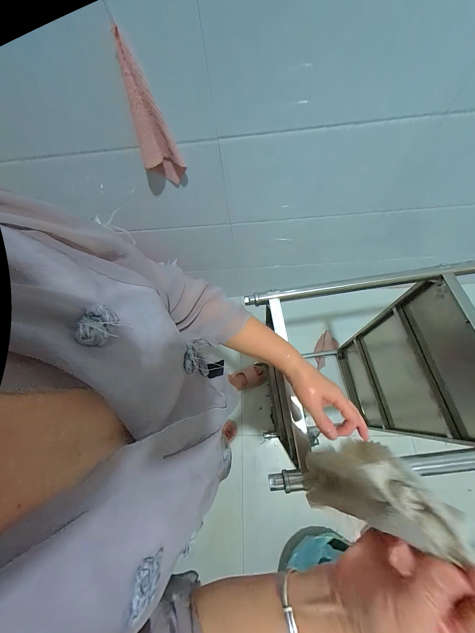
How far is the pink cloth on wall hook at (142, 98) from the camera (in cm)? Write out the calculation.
Endpoints: (111, 30), (180, 184)
Physical size ≈ 42.0 cm
Size in the image = √((180 - 111)² + (184 - 30)²) = 169 px
Focal length ≈ 220 px
Depth = focal length · physical size / size in the image = 220 · 42.0 / 169 = 54.7 cm
